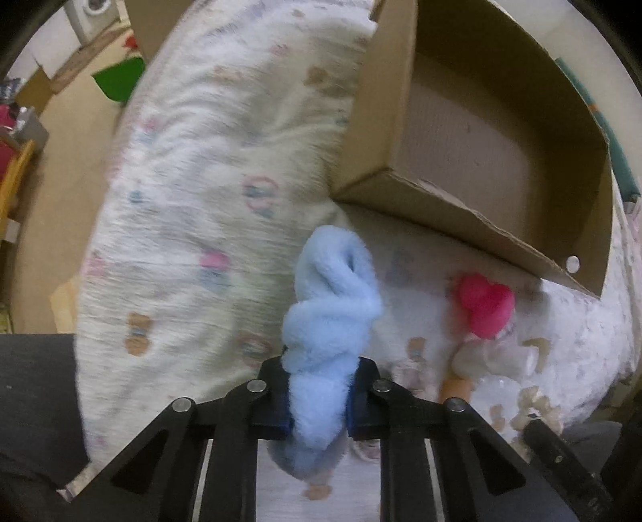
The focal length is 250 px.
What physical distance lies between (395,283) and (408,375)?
0.227ft

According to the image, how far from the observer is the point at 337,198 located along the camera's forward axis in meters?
0.149

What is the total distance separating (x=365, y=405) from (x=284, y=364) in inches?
1.32

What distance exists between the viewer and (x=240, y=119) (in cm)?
16.0

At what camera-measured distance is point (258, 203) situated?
142 mm

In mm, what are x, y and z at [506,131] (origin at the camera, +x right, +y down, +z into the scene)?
(206, -155, 177)

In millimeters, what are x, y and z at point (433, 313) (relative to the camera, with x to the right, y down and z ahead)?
(88, 31, 172)

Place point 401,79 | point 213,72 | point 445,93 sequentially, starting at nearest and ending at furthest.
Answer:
point 401,79, point 213,72, point 445,93

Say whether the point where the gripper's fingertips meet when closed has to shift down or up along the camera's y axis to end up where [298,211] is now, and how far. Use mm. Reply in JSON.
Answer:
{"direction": "up", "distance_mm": 72}

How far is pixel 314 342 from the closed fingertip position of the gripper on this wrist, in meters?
0.052

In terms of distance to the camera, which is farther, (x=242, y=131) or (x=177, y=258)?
(x=242, y=131)

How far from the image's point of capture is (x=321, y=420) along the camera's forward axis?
72 mm

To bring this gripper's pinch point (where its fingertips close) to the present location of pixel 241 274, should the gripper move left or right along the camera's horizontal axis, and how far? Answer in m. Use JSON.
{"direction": "left", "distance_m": 0.046}

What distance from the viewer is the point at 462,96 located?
0.165 meters

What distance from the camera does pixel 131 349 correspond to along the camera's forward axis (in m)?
0.121

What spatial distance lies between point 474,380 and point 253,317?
0.175m

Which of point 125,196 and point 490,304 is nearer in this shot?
point 125,196

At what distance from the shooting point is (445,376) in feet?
0.545

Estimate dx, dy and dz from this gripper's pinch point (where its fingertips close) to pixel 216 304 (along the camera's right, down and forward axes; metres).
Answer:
(-0.063, -0.015, 0.013)

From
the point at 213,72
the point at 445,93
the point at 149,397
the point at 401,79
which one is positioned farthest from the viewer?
the point at 445,93

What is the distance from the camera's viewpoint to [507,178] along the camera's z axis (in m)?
0.188

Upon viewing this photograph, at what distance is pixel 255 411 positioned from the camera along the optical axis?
6.9 centimetres

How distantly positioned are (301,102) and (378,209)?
0.375 ft

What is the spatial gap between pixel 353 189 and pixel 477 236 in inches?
3.32

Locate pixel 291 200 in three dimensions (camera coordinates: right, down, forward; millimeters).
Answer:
(-16, -44, 146)

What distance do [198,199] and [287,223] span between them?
0.061m
